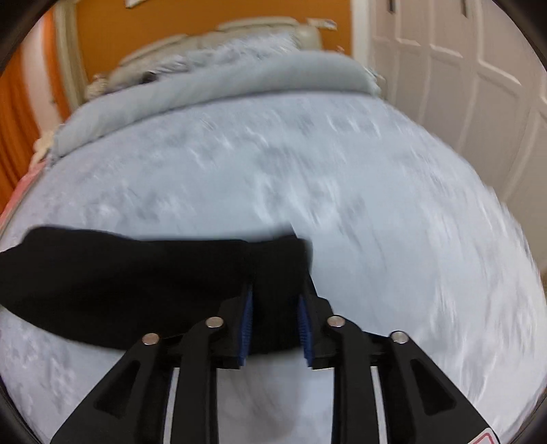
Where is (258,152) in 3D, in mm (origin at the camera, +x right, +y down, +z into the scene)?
(-29, -133, 348)

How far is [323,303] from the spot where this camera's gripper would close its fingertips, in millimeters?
44

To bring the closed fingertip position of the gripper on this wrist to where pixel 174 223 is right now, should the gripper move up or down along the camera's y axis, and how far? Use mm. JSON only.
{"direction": "up", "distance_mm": 44}

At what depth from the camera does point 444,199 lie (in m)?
0.25

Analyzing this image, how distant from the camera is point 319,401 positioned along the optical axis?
0.12 m

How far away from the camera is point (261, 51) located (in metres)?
0.90

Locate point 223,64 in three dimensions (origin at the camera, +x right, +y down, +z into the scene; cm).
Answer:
(-20.8, -66.2, 64.3)

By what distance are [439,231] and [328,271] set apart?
163mm

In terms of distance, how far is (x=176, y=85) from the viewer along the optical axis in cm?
63.6

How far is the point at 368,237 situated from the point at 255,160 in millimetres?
214

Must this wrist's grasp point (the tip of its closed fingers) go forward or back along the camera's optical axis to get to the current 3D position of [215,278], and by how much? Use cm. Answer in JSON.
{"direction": "forward", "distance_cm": 4.1}

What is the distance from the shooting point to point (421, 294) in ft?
0.54

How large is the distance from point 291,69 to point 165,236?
70.1 centimetres

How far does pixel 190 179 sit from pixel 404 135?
46.2 cm

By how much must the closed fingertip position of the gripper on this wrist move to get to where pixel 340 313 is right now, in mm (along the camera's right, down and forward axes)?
(55, 36, 37)

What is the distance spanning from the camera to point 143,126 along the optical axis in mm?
591

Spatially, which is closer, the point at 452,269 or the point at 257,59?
the point at 452,269

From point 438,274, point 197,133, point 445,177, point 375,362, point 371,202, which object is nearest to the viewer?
point 375,362

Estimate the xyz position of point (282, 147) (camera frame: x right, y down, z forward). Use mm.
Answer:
(12, -144, 353)

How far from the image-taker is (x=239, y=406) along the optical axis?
0.12 m

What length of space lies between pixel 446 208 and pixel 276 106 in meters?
0.50

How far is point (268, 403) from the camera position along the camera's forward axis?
0.12 meters

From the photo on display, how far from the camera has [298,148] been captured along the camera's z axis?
34.7 cm

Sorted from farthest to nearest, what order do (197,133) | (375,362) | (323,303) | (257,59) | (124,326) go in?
(257,59) → (197,133) → (124,326) → (323,303) → (375,362)

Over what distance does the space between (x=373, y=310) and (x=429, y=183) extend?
244mm

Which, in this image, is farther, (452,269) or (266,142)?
(266,142)

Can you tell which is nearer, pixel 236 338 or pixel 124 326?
pixel 236 338
